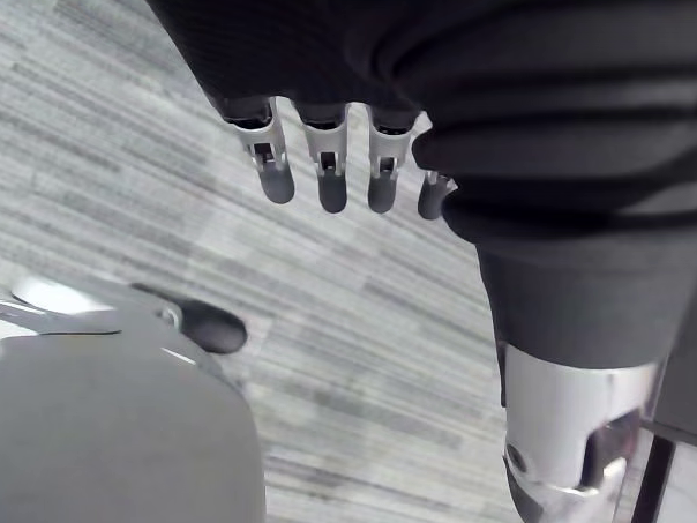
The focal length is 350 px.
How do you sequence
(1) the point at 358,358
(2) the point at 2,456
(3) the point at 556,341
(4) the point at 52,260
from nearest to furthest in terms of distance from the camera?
(3) the point at 556,341 → (2) the point at 2,456 → (4) the point at 52,260 → (1) the point at 358,358

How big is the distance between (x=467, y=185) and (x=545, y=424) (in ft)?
0.175

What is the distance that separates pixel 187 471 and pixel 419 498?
0.675 meters

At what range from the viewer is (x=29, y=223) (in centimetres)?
52.4

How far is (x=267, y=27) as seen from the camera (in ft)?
0.236

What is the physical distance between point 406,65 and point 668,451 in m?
1.248

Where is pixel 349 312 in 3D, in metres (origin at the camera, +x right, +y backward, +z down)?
(0.002, -0.663, 0.098)

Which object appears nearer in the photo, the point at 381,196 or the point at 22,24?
the point at 381,196

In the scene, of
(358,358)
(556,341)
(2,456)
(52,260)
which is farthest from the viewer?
(358,358)

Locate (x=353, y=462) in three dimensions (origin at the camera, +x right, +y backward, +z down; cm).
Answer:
(1.0, -65.3, 38.7)

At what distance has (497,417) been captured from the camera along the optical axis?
756 millimetres

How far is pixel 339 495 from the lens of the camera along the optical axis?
643mm

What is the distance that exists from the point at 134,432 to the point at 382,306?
1.698ft

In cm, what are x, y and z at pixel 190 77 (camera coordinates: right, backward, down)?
(-26.0, -59.7, -30.3)

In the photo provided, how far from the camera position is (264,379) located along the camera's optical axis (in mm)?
613

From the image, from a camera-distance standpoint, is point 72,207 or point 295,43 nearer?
point 295,43

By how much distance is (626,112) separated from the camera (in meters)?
0.044

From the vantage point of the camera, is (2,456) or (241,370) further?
(241,370)

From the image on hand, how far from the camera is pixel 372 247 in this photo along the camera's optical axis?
0.684m

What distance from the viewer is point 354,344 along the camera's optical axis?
2.176ft

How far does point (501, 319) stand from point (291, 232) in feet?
1.911

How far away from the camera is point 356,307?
0.667 metres
